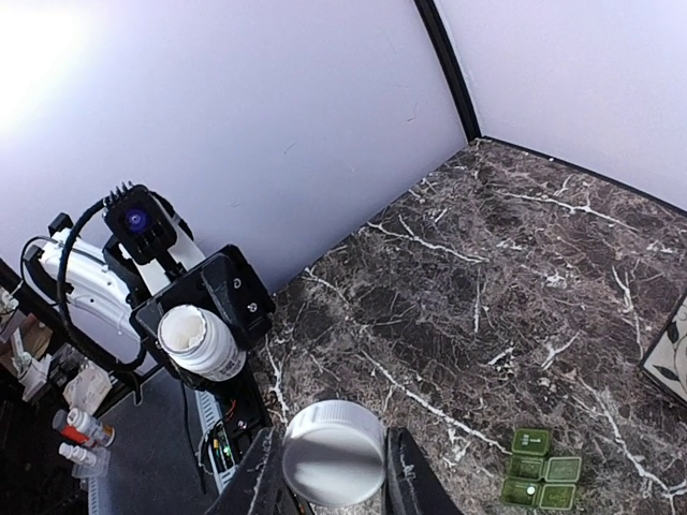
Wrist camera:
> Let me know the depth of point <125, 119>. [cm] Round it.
54
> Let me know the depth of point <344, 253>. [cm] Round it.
74
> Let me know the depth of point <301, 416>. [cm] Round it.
9
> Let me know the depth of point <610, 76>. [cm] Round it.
42
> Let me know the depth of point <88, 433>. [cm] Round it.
61
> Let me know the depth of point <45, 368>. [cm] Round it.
100
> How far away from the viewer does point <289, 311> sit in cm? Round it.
69
